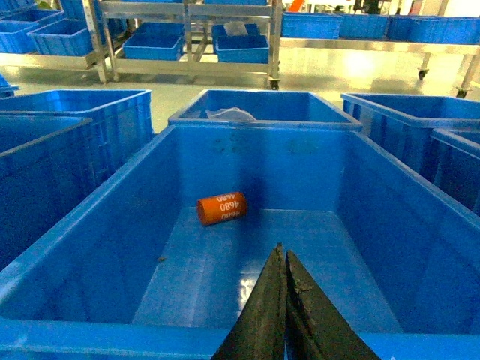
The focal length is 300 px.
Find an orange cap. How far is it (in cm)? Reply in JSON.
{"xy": [222, 208], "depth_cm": 51.3}
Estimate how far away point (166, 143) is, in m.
0.46
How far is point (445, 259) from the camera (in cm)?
25.8
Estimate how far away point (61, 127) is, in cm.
55.9
